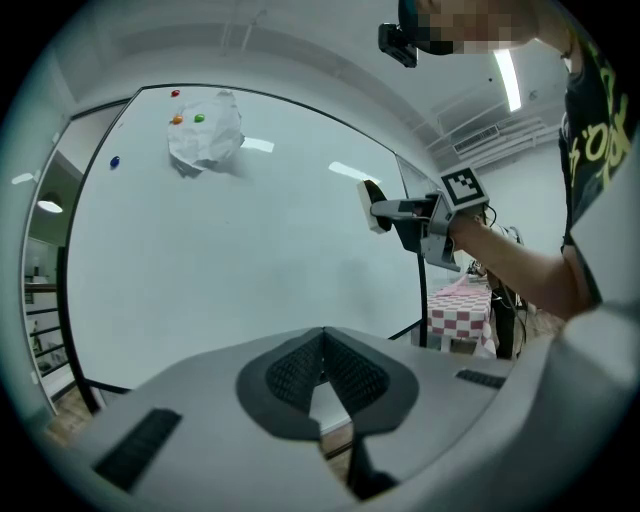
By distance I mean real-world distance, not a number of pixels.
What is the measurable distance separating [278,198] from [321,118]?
0.408 metres

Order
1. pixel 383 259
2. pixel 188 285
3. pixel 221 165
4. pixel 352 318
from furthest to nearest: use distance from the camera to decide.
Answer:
pixel 383 259
pixel 352 318
pixel 221 165
pixel 188 285

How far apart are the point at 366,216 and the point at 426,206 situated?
11.0cm

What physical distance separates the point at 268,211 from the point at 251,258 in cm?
11.2

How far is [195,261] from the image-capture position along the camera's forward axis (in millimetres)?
236

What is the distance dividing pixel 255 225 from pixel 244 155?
186 mm

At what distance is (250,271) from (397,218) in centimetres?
29.5

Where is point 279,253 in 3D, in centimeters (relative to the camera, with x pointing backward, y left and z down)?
(-32.2, 9.0, -0.8)

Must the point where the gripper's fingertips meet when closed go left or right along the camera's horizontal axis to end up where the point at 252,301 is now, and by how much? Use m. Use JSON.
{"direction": "left", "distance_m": 0.145}

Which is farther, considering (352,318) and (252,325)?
(352,318)

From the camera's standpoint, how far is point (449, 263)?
194 mm

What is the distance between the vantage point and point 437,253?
0.205m

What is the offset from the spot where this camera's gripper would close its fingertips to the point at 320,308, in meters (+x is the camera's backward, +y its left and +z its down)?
(-0.242, 0.009, 0.070)

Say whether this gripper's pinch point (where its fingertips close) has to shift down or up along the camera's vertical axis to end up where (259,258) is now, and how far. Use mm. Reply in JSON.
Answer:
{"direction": "up", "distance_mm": 51}

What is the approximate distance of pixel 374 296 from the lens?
17.39 inches

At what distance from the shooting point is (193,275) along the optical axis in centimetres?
23.1

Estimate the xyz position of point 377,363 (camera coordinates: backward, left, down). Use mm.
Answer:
(-63, -28, 53)

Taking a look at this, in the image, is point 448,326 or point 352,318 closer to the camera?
point 352,318

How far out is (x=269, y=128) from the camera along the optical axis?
1.113 ft

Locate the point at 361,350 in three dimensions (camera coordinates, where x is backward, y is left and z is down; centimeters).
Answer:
(-7.6, -2.3, 5.3)

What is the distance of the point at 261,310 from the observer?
0.940 feet

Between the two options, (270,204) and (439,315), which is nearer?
(270,204)

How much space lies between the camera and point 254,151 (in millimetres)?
315

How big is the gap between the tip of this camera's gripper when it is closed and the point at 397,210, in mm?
218

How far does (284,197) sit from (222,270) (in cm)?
21.5

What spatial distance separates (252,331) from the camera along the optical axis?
0.889 feet

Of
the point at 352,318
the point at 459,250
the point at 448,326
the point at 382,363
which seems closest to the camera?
the point at 382,363
